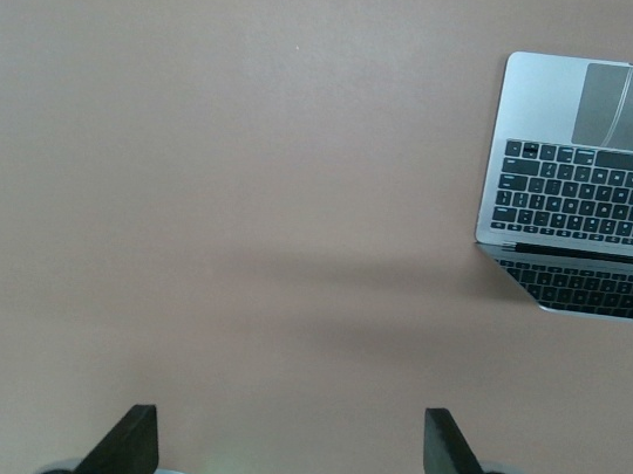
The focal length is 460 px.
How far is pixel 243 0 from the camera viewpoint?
496 mm

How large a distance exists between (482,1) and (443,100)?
106mm

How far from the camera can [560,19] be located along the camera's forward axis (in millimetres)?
477

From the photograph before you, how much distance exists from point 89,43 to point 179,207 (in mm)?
208

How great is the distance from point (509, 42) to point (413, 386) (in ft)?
1.372

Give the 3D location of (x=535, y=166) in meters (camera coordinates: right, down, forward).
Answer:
(0.244, -0.079, 0.504)

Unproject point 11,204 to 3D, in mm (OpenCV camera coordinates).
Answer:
(-378, -41, 563)

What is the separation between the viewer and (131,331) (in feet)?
1.922

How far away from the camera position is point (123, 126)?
20.99 inches

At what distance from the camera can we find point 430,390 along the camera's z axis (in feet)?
1.878

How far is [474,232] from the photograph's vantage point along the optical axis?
528mm

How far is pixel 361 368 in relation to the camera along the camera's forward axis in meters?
0.573

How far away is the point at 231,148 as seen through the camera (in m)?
0.529

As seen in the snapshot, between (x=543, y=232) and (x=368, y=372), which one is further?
(x=368, y=372)

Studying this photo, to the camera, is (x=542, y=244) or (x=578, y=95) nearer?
(x=578, y=95)

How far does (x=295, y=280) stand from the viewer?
555mm

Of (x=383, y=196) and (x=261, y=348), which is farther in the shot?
(x=261, y=348)

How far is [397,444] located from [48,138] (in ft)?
1.906

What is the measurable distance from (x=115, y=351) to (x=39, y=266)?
14.5 centimetres

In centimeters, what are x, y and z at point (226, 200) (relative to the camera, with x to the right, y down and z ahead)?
(-10.6, -4.3, 54.2)

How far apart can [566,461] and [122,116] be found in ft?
2.311
